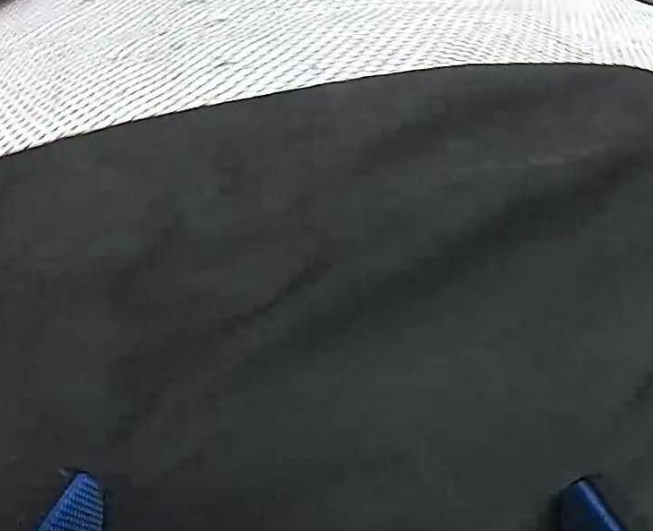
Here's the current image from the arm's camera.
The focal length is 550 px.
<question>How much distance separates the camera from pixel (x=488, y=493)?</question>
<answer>10.0 cm</answer>
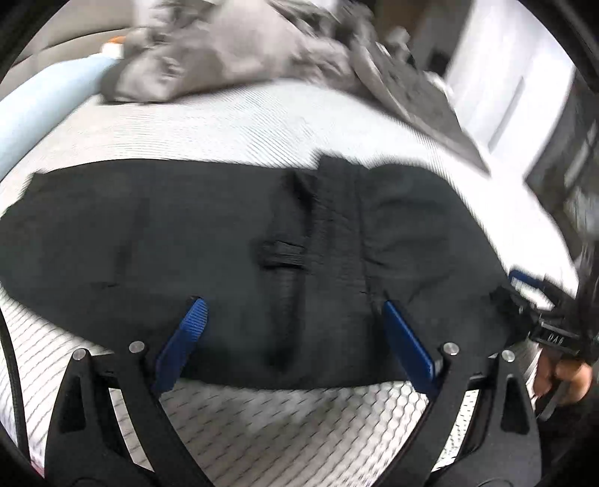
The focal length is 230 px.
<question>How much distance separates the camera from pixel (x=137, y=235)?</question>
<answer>15.9 cm</answer>
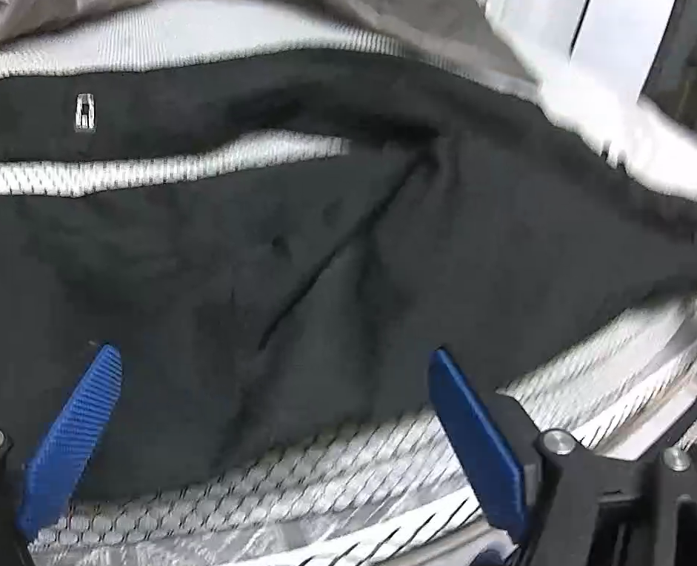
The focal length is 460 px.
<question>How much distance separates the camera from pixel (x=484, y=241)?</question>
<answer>28.0 cm</answer>
